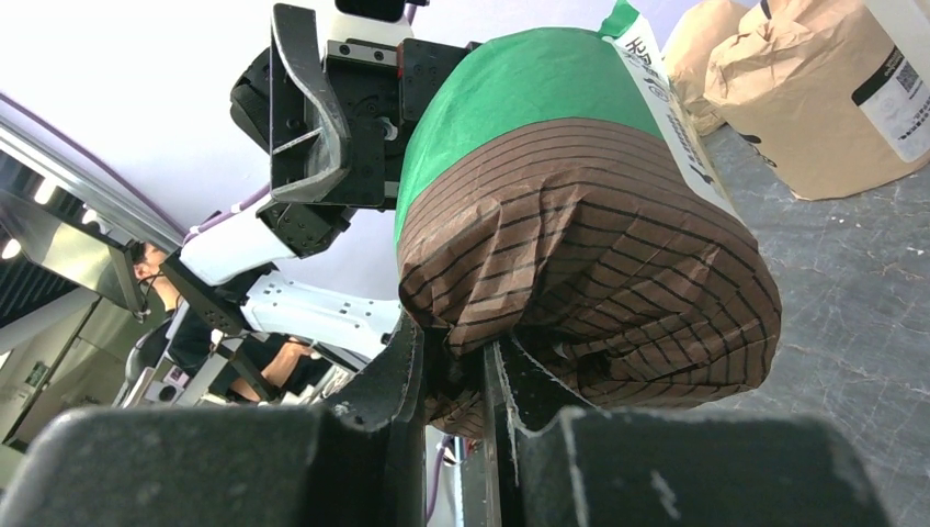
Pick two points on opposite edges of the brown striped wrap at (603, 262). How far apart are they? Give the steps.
True size: about 9.5 cm
Endpoints: (419, 196), (779, 325)
Apparent size = sqrt((779 - 419)^2 + (325 - 196)^2) = 382 px
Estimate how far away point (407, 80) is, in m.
0.278
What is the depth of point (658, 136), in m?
0.119
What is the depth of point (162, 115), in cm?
70.4
